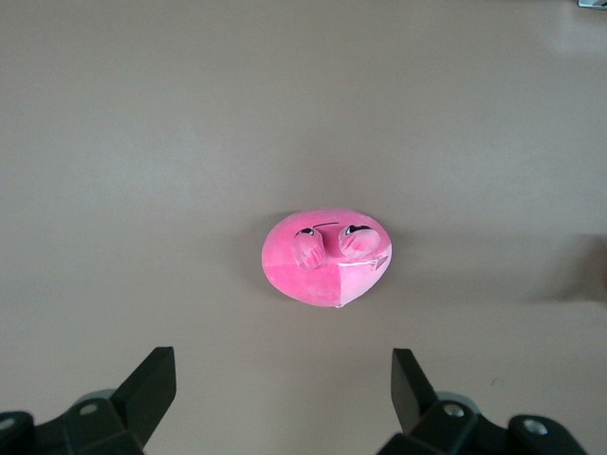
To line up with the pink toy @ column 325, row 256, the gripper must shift right.
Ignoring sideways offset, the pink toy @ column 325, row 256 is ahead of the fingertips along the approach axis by 31 centimetres.
